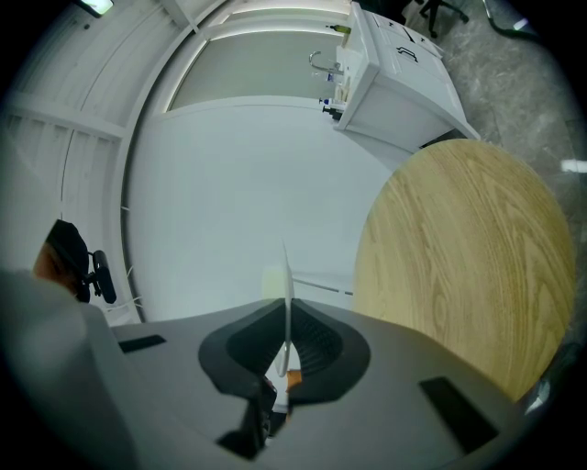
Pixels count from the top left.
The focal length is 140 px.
Operator: What distance is the spot at pixel column 296, row 209 from the camera at? No need to be exact.
Robot: ~845 mm
Operator: distance camera the spot at pixel column 379, row 205
No need to be exact.
Robot: ~413 mm
Operator: Give me the depth of the spot at pixel column 313, row 129. No need to be exact.
Robot: ~767 mm
Operator: Calculate the distance from the spot at pixel column 313, row 129 to the spot at pixel column 207, row 185. No need to be exact.
Robot: ~794 mm
